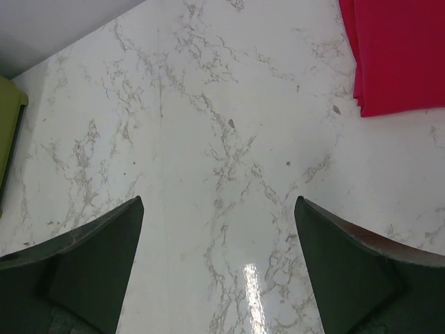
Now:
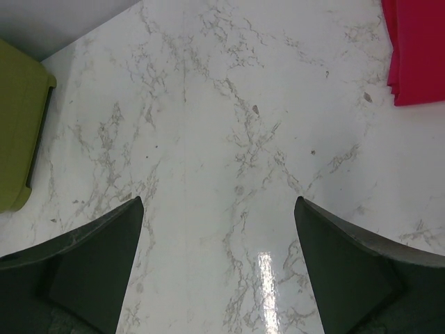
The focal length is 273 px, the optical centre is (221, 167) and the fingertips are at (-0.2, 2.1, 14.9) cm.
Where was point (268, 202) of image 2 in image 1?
[247, 215]
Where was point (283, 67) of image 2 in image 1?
[256, 82]
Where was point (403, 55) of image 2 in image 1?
[366, 69]
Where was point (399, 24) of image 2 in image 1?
[360, 40]
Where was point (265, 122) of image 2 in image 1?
[241, 135]
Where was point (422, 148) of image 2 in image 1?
[389, 156]
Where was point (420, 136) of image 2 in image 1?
[386, 145]
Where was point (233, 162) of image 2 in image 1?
[212, 176]
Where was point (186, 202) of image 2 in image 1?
[166, 218]
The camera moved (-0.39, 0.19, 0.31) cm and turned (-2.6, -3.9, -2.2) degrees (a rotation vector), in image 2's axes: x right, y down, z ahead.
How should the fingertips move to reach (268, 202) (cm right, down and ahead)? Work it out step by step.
Match in image 1: (247, 215)
Lens distortion: small
With the camera's turn undone = (247, 215) rotated by (2.6, 3.9, 2.2) degrees = (264, 204)
Shift in x = 264 - 268 = -4 px, too small to triangulate
Depth ≈ 31.2 cm
Right of the camera = (x - centre x) × depth / focal length = (268 - 221) × 31.2 / 273 = 5.4 cm
Down from the camera = (y - centre y) × depth / focal length = (202 - 167) × 31.2 / 273 = 4.0 cm
Offset = (right, down, depth) - fingertips = (5.4, 4.0, 31.2) - (-0.2, 2.1, 14.9) = (5.6, 1.9, 16.3) cm
Between the fingers? no
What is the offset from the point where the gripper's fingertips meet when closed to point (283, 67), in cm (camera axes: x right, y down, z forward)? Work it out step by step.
Match in image 1: (256, 82)
Lens distortion: small
With the camera's turn undone = (256, 82) rotated by (2.6, 3.9, 2.2) degrees = (279, 69)
Shift in x = 279 - 283 = -4 px, too small to triangulate
Depth ≈ 34.6 cm
Right of the camera = (x - centre x) × depth / focal length = (283 - 221) × 34.6 / 273 = 7.9 cm
Down from the camera = (y - centre y) × depth / focal length = (67 - 167) × 34.6 / 273 = -12.7 cm
Offset = (right, down, depth) - fingertips = (7.9, -12.7, 34.6) - (-0.2, 2.1, 14.9) = (8.1, -14.8, 19.7) cm
Between the fingers? no
